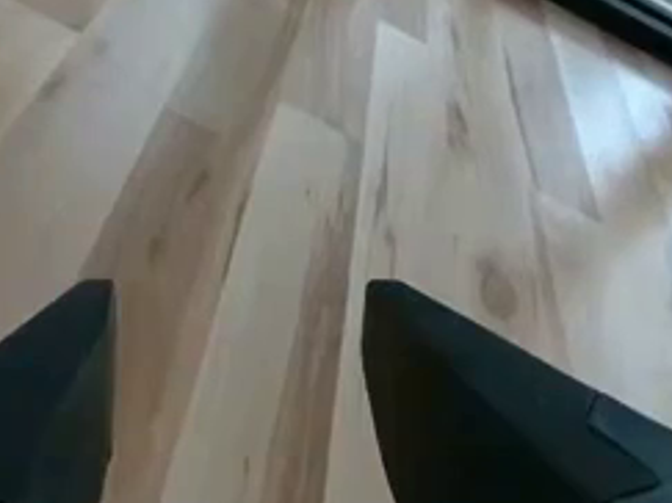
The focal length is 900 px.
* **point (161, 377) z distance from camera:** 0.254 meters
* **point (573, 23) observed depth:** 0.711 meters
* **point (667, 446) z-depth:** 0.073 meters
* **point (366, 70) depth:** 0.465 meters
* **depth of point (120, 305):** 0.264 meters
* **point (360, 197) depth from viewpoint:** 0.377 meters
